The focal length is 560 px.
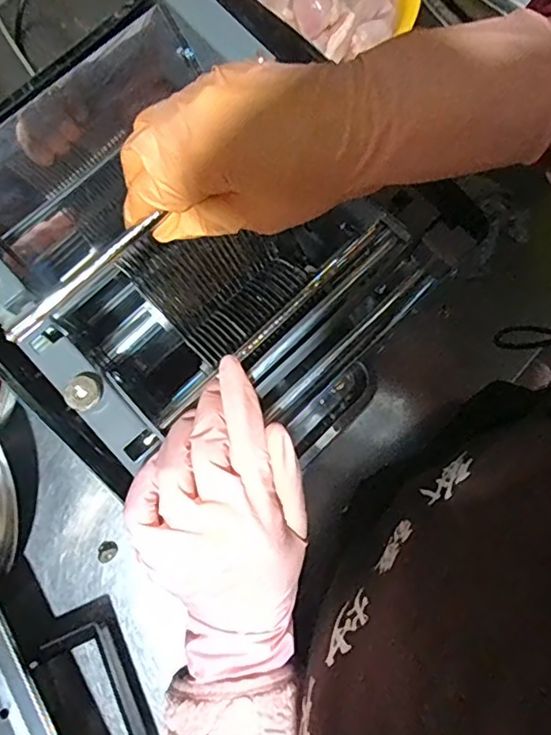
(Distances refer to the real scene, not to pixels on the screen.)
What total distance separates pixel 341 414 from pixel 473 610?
429 millimetres

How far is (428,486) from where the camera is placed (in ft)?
0.989

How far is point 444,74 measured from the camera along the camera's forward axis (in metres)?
0.224

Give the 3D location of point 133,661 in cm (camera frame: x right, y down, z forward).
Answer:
(-14.6, 30.3, 59.0)

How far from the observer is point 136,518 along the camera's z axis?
11.13 inches

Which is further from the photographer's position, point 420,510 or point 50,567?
point 50,567

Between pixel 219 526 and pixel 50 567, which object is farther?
pixel 50 567

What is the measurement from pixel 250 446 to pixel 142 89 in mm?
370

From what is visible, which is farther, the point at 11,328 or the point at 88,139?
the point at 88,139

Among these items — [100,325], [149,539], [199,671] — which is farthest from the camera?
[100,325]

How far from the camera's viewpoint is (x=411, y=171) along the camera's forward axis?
24.3 cm

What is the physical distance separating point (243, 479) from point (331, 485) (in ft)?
1.074

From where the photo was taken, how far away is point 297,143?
0.749 ft

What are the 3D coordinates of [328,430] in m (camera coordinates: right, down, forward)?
(0.059, 0.068, 0.619)

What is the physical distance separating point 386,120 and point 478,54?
0.047 metres

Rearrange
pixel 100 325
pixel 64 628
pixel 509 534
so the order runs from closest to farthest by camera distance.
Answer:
pixel 509 534 → pixel 100 325 → pixel 64 628

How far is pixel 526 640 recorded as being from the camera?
0.173 meters

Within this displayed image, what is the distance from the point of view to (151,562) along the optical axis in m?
0.292

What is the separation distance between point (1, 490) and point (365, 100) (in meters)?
0.497

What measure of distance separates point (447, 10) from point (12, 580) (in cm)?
86.0

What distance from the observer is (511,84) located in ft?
0.734

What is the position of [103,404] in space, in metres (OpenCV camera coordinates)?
(-0.102, 0.022, 0.331)

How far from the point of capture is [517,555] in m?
0.202
